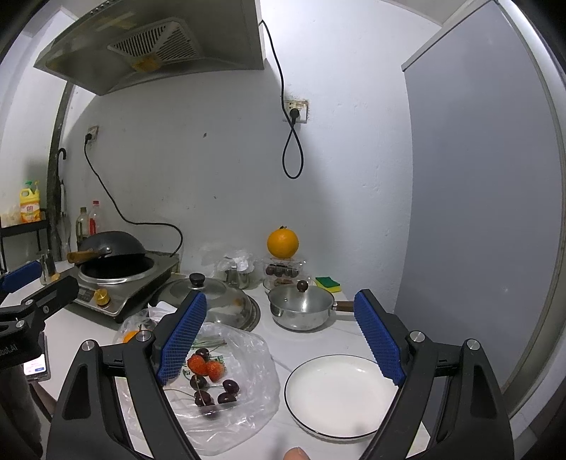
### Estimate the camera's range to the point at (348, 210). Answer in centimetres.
Roughly 76.5 centimetres.

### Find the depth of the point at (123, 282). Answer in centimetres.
I'd estimate 44.8 centimetres.

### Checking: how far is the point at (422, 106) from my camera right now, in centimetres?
Looks like 44.1 centimetres.

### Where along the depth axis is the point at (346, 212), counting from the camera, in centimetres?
That's 76.6 centimetres.

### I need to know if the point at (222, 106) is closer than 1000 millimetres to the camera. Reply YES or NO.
YES

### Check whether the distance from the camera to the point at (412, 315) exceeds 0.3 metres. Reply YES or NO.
YES

